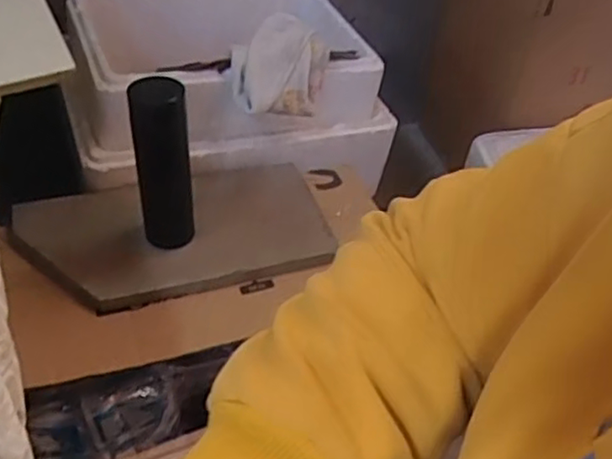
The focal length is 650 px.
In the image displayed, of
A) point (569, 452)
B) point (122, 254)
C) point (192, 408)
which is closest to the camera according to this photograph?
point (569, 452)

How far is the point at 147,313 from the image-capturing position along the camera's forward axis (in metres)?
0.755

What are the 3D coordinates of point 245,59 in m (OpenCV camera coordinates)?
(-0.080, -0.226, 0.862)

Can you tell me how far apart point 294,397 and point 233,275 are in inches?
20.59

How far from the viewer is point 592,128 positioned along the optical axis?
0.845 feet

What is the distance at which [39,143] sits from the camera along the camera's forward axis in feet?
2.785

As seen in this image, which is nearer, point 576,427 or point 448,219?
point 576,427

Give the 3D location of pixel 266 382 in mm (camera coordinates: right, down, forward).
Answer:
(-18, 68, 287)

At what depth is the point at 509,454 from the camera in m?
0.241

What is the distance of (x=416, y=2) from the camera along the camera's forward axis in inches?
49.07

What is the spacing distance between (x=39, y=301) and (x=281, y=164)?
1.277 ft

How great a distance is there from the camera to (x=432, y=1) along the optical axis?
1.240 meters

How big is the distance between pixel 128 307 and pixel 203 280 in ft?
0.300

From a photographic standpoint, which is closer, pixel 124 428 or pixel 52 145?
pixel 124 428

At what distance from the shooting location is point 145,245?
0.800 metres

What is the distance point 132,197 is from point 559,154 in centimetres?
67.0

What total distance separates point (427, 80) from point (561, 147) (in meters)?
1.199

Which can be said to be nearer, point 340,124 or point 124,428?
point 124,428

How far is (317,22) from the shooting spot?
1050 millimetres

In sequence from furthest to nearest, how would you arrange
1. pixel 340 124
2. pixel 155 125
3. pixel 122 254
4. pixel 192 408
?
pixel 340 124
pixel 192 408
pixel 122 254
pixel 155 125

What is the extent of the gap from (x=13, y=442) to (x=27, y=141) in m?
0.544

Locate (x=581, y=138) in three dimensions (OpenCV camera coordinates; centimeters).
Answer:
(11.1, -3.7, 26.1)

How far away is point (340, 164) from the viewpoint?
1051 mm
